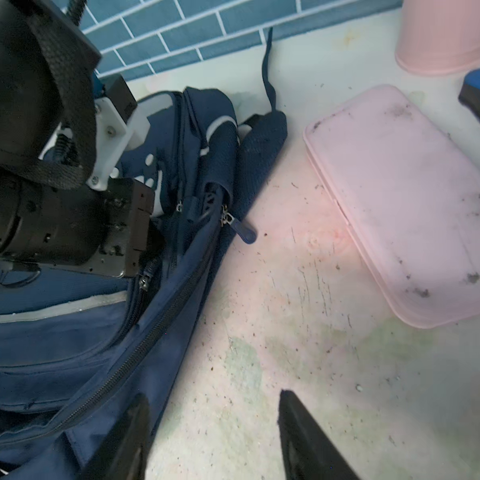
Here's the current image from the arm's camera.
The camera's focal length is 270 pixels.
Which direction, left or right, aligns the end effector with the pink case at 430,208?

Horizontally, the pink case at 430,208 is offset from the gripper to the right.

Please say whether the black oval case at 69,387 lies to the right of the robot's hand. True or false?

There isn't a black oval case in this view.

